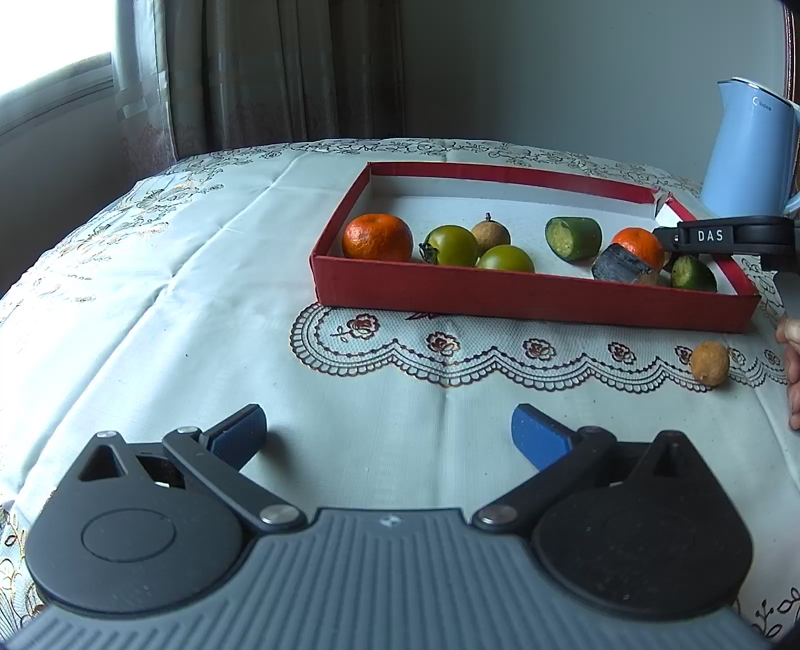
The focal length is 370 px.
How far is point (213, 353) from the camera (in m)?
0.190
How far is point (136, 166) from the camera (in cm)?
61.0
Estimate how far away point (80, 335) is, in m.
0.201
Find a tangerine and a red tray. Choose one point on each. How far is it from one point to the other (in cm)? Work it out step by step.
Tangerine: pixel (381, 238), depth ≈ 22.2 cm
Red tray: pixel (345, 283), depth ≈ 20.6 cm
Gap across the image ≈ 3.5 cm
Depth gap = 22.2 − 20.6 = 1.6 cm
Distance = √(gap across the image² + depth gap²) = √(3.5² + 1.6²) = 3.8 cm
